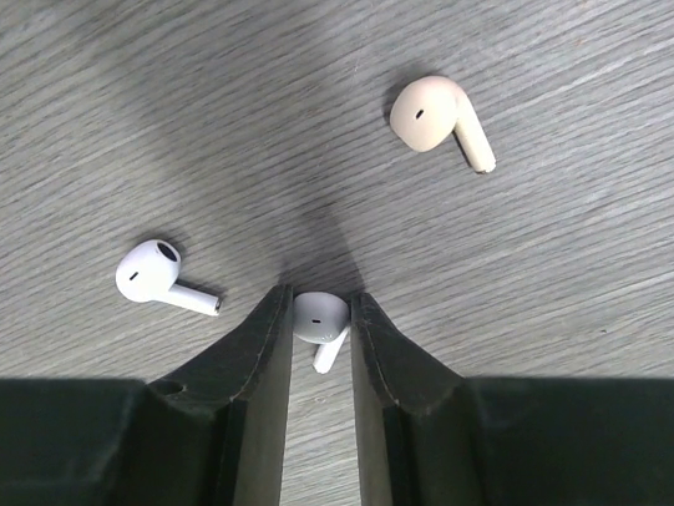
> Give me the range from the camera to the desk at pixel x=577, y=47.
11.6 cm
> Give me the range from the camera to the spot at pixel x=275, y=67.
11.8 cm
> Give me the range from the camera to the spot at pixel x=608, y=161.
13.0 cm
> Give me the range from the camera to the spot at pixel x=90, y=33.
11.3 cm
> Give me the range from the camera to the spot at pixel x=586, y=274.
14.8 cm
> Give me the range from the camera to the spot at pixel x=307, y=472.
19.1 cm
